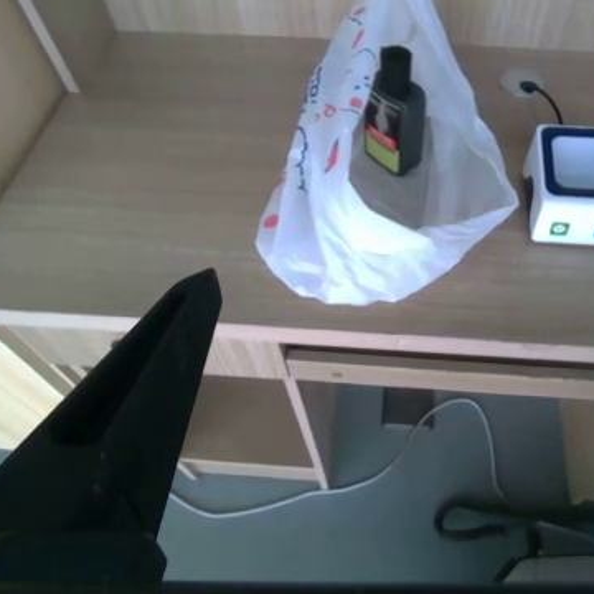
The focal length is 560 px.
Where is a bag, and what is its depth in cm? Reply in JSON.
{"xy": [365, 231], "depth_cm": 41.3}
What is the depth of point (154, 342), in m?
0.10
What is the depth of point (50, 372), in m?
0.72
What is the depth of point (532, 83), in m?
0.68
